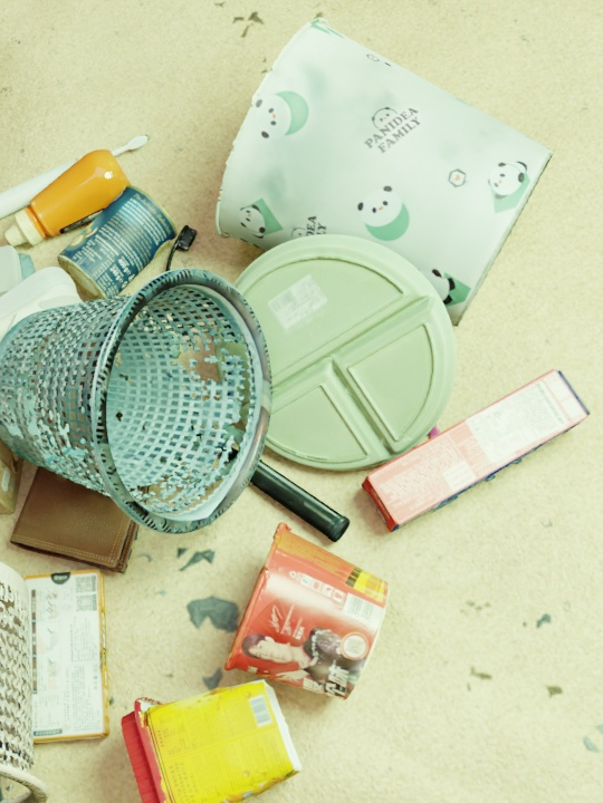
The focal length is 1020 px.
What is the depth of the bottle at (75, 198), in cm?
112.3
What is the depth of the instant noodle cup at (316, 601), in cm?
88.6
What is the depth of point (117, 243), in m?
1.04
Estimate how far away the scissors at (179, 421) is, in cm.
101.9
